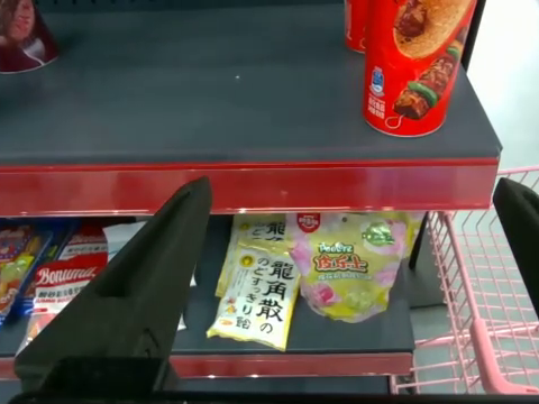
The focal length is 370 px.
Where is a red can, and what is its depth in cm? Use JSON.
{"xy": [418, 28], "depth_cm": 22.4}
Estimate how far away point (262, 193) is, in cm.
28.1
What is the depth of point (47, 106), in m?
0.322
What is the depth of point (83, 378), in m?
0.060
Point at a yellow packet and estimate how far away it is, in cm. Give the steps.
Location: (348, 248)
Opposite edges: (298, 267), (398, 267)
Size in pixels = 398 − 298 = 100 px
Real size ≈ 15.1 cm
Distance from the camera = focal length × real size / size in pixels = 370 × 15.1 / 100 = 55.9 cm
